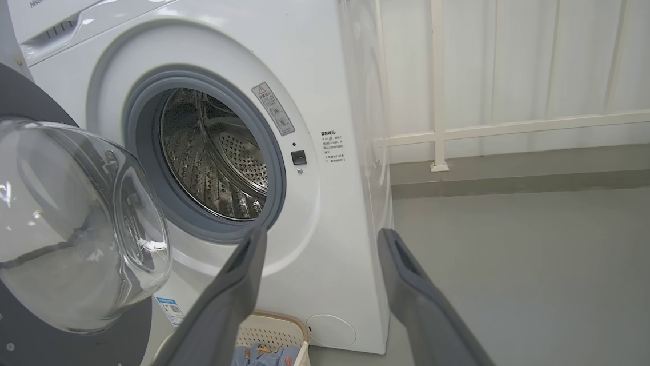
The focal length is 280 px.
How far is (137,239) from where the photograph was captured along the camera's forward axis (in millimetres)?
346

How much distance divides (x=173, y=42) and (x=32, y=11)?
0.286 meters

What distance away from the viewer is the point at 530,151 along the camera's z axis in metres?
1.169

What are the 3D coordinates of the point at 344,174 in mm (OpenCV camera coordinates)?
(26, -11, 401)

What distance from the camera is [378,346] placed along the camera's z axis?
54.4cm

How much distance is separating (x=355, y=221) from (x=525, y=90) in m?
0.945

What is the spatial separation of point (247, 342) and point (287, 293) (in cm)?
18.4

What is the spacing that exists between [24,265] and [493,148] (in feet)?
4.555

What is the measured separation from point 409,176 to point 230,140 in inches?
28.62

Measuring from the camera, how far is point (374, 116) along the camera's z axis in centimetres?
53.6

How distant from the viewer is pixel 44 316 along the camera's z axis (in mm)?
232

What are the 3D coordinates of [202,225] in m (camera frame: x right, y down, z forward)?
(-0.251, 0.086, 0.557)

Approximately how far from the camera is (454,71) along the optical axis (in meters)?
1.039

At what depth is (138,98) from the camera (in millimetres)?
452

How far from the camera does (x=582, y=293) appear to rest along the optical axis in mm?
639

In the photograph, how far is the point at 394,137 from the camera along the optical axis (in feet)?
3.788

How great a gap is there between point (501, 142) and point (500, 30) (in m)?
0.440

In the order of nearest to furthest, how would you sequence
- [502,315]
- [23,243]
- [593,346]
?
1. [23,243]
2. [593,346]
3. [502,315]

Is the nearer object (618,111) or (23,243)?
(23,243)

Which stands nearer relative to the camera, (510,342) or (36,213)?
(36,213)

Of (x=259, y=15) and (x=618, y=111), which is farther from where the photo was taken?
(x=618, y=111)

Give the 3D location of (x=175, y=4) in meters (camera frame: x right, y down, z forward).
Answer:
(-0.199, -0.237, 0.360)

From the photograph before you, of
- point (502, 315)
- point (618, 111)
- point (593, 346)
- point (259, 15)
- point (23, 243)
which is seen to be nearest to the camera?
point (23, 243)
